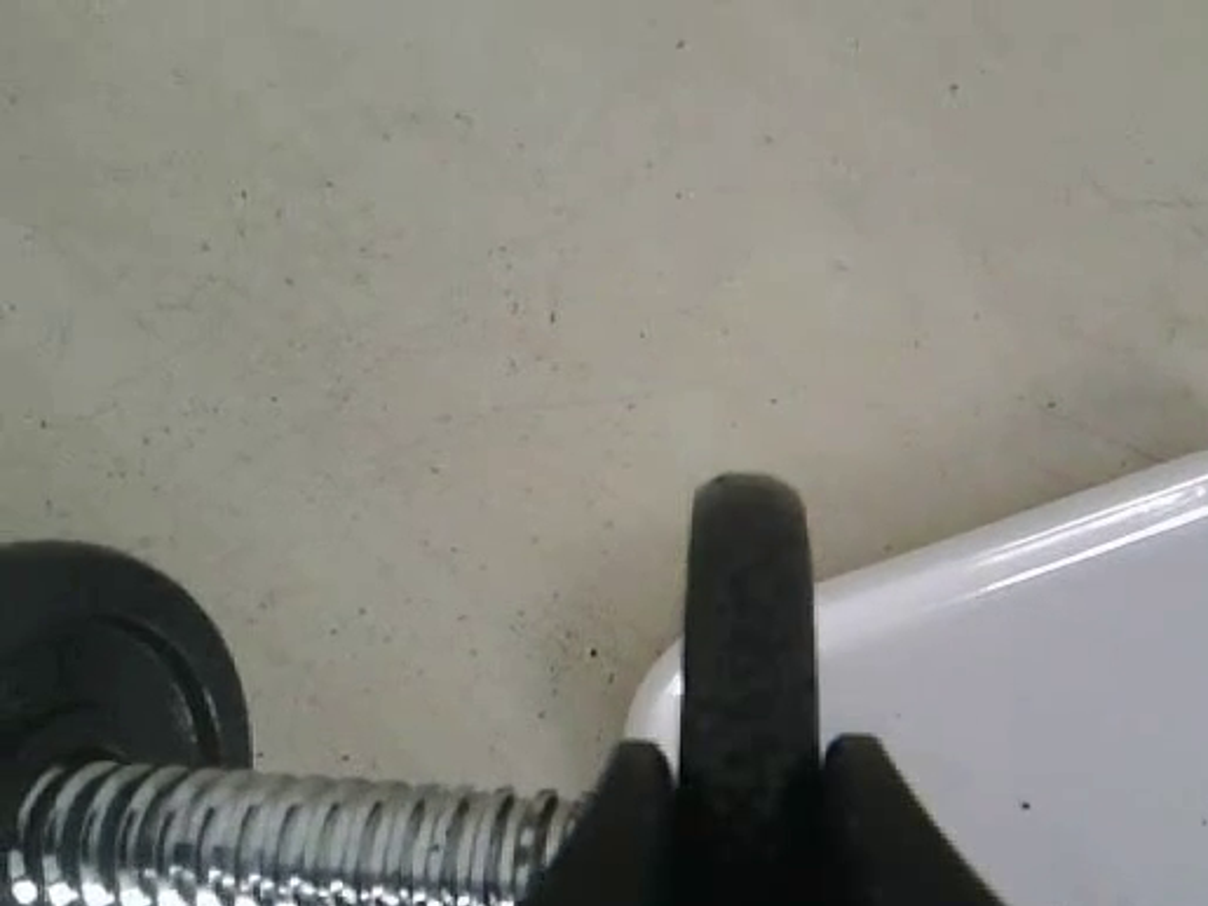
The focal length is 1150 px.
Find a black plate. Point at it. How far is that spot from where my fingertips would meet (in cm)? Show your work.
Where the fingertips would meet: pixel (740, 820), depth ≈ 12.0 cm
Black plate: pixel (747, 587), depth ≈ 10.7 cm
Forward = object depth - fingertip depth = 10.7 - 12.0 = -1.3 cm
Right of the fingertips ≈ 0.1 cm
Down from the fingertips ≈ -2.5 cm
Total distance = √(forward² + right² + down²) = √((-1.3)² + 0.1² + (-2.5)²) = 2.8 cm
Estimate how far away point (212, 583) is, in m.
0.277
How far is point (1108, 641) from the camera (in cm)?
30.0
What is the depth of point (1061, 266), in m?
0.311
